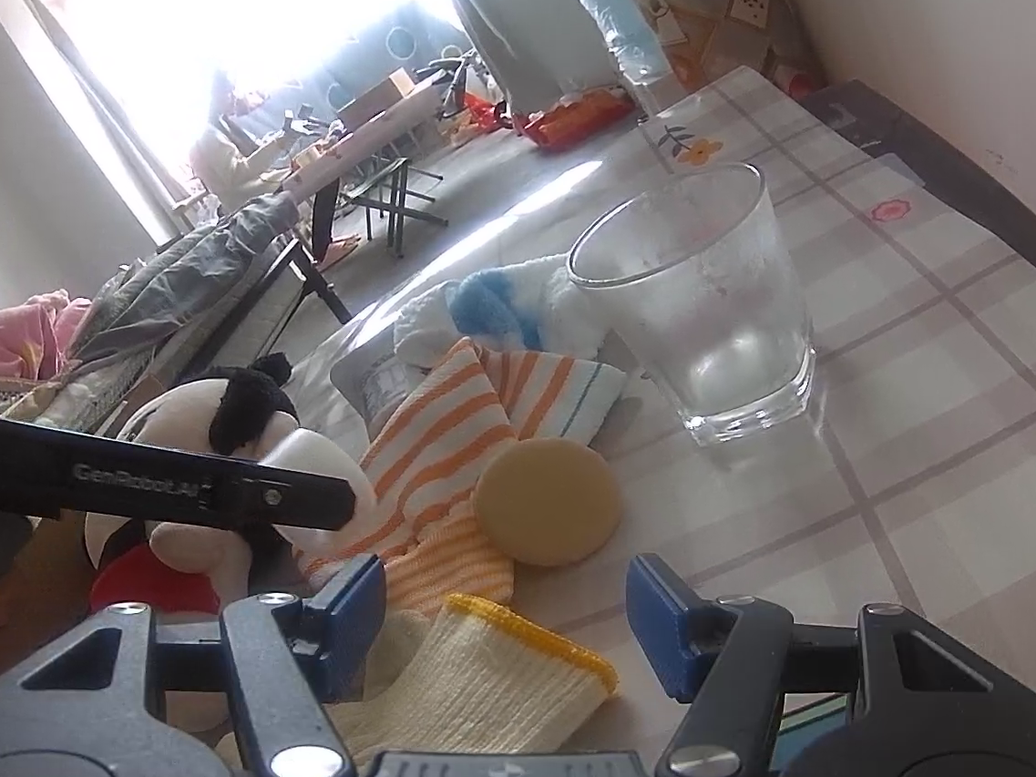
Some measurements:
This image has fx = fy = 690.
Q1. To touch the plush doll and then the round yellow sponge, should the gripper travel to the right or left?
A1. Right.

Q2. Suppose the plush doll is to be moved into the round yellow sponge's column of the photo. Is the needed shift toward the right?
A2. Yes.

